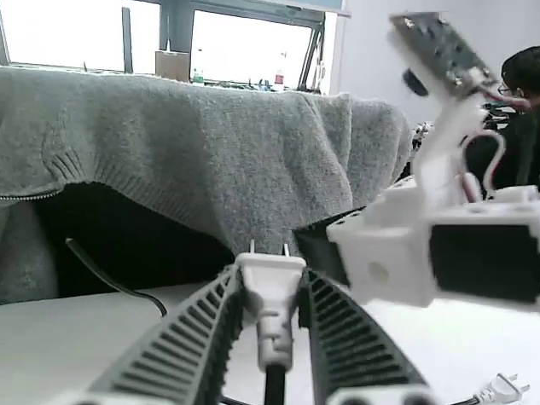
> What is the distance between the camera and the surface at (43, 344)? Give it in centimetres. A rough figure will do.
31 centimetres.
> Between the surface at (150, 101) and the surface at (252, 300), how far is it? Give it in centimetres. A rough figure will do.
Just about 26 centimetres.
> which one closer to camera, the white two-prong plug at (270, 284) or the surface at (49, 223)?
The white two-prong plug at (270, 284) is nearer.
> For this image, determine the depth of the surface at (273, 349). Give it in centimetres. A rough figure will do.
11 centimetres.
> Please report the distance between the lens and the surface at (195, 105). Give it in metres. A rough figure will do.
Roughly 0.34 metres from the viewpoint.
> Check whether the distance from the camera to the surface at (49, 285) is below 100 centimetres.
yes
